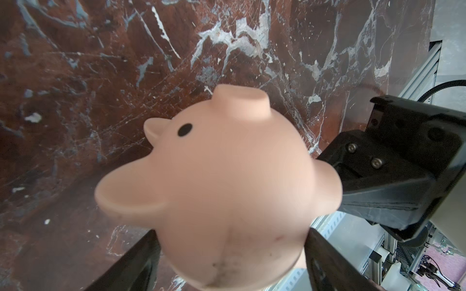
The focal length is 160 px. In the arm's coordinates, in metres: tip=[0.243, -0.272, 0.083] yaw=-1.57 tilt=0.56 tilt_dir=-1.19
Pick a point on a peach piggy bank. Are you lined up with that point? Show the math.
Peach piggy bank: pixel (230, 190)
Going straight down, the gripper lands at: (232, 237)
Offset right in the picture ≈ -0.012 m
Offset up in the picture ≈ 0.042 m
Picture right, in the arm's axes = (cos(yaw), sin(yaw)) = (cos(-1.57), sin(-1.57)) = (0.001, -1.000)
Picture up, in the arm's axes = (-sin(yaw), cos(yaw)) = (1.000, 0.001)
Move = offset right * picture right + offset up * picture up = -0.012 * (0.001, -1.000) + 0.042 * (1.000, 0.001) = (0.042, 0.012) m
New position = tip + move = (0.243, -0.272) + (0.042, 0.012) = (0.285, -0.260) m
Length of the move = sqrt(0.042^2 + 0.012^2) = 0.044 m
Lined up (within 0.02 m)? 0.044 >= 0.02, so no
